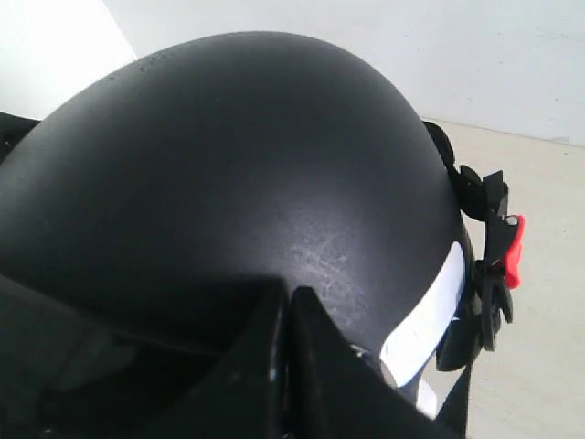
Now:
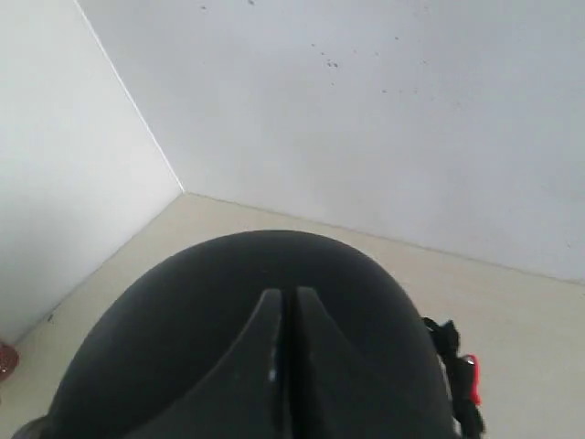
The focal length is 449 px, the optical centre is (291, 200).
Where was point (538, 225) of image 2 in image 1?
[546, 72]
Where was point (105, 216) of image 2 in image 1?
[55, 74]
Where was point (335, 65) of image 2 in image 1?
out of view
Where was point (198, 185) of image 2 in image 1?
[161, 42]
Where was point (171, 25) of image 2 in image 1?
out of view
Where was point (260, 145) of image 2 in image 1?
out of view
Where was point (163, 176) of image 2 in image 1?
[119, 31]
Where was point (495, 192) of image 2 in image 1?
[505, 32]
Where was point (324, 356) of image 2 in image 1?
on the gripper
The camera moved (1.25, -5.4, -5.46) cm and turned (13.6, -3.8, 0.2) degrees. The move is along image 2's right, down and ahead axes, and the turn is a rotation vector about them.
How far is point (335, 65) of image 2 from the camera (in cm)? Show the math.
In image 1: out of view, so can't triangulate
Depth ≈ 56.1 cm
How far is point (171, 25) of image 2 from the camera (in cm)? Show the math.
In image 1: out of view, so can't triangulate
Depth ≈ 67.4 cm
